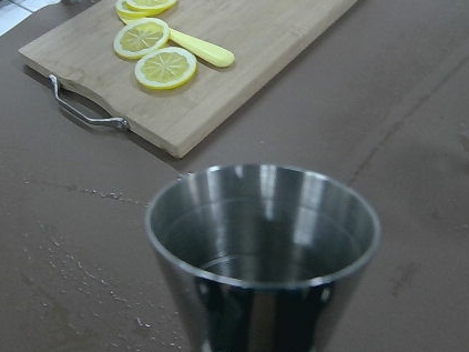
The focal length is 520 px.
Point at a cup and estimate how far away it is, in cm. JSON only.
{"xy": [264, 245], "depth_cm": 19.5}
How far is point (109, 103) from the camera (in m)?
0.446
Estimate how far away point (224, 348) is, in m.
0.166
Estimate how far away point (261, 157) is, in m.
0.407
